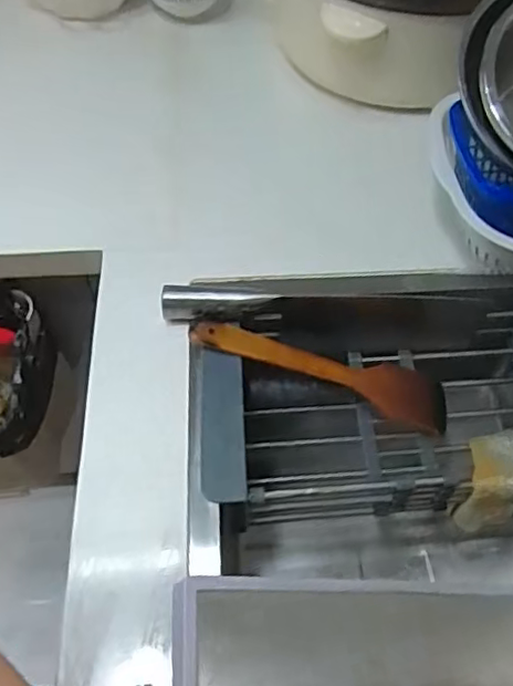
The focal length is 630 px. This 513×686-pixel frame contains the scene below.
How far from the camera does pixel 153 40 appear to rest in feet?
2.807

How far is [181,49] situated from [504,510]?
27.90 inches

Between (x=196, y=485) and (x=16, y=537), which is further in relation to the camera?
(x=16, y=537)

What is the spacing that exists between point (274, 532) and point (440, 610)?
19.6 cm

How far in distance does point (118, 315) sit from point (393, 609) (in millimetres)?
372

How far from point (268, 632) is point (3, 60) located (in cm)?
81.4

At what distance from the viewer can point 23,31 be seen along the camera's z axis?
0.863 meters

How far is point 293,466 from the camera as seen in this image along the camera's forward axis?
2.059 feet

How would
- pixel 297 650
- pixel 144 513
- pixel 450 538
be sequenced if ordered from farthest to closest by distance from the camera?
pixel 450 538 → pixel 144 513 → pixel 297 650

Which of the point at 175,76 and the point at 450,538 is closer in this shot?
the point at 450,538

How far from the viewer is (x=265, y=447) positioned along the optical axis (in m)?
0.632

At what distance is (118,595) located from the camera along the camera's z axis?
0.485 metres

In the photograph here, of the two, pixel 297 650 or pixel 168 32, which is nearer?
pixel 297 650

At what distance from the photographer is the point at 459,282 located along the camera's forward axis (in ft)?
2.119

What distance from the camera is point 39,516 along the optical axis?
1.311 m

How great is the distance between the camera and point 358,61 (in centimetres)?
70.8

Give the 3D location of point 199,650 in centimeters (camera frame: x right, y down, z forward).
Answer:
(-3.7, 20.7, 45.6)

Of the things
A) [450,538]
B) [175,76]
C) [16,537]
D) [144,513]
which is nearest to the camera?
[144,513]

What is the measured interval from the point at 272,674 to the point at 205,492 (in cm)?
13.9

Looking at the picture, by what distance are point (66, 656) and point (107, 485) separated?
127 mm

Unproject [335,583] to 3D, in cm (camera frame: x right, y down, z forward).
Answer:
(6.5, 19.0, 52.1)

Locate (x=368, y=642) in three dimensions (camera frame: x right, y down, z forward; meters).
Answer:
(0.089, 0.230, 0.508)

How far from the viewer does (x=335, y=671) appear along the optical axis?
1.592ft
